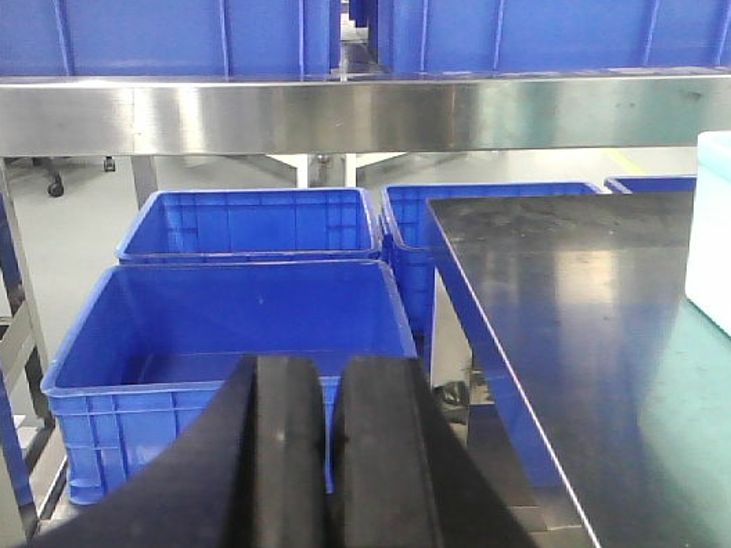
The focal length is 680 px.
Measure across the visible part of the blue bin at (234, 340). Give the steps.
True span ≈ 46.4 cm
Edge pixels: (50, 403), (395, 286)
Apparent span = √((395 - 50)² + (403 - 286)²) = 364 px
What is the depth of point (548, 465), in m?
0.31
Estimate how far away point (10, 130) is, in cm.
56.6
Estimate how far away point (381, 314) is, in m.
1.01
